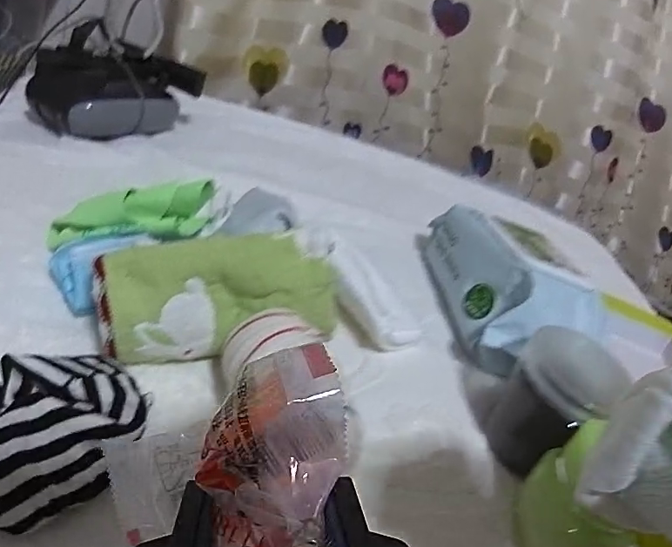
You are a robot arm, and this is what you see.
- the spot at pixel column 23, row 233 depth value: 29.3cm
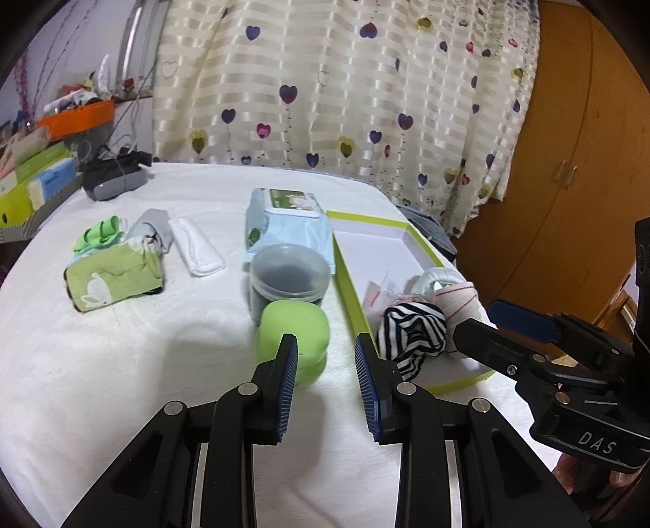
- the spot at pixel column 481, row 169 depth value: 79.7cm
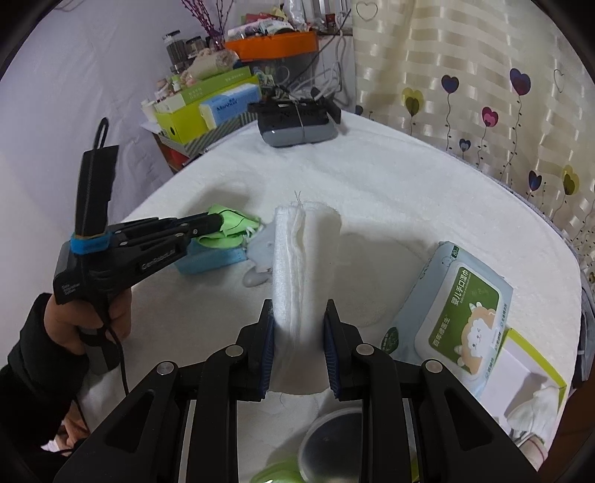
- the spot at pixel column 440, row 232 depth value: 24.2cm
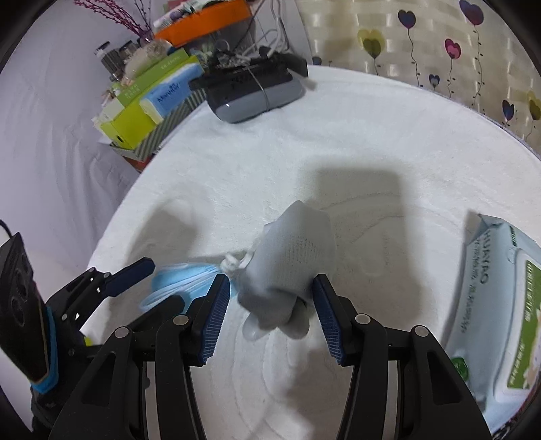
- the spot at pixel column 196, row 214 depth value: 21.2cm
